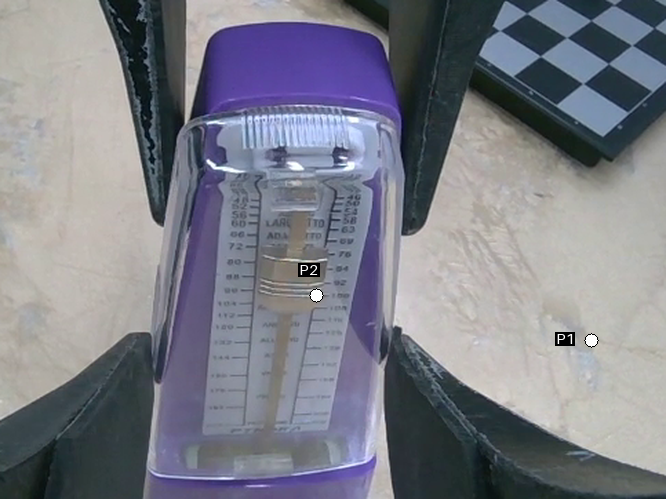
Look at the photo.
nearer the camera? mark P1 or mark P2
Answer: mark P2
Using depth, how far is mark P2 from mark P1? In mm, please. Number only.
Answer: 256
